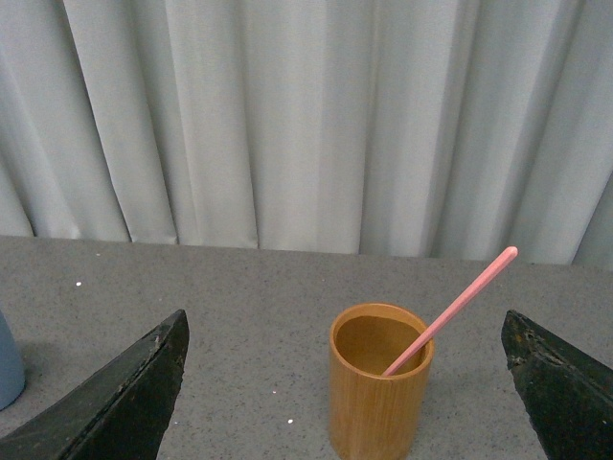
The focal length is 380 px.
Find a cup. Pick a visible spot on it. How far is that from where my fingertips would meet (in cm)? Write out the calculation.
Where the fingertips would meet: pixel (336, 320), depth: about 10.0 cm
Cup: pixel (374, 406), depth: about 29.2 cm
Forward = object depth - fingertip depth = 29.2 - 10.0 = 19.2 cm
Right of the fingertips: about 4.4 cm
Down from the fingertips: about 11.0 cm
Straight-line distance = sqrt(forward^2 + right^2 + down^2) = sqrt(19.2^2 + 4.4^2 + 11.0^2) = 22.6 cm
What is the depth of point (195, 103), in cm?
51.6
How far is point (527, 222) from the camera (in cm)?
65.0
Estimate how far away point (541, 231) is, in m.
0.634
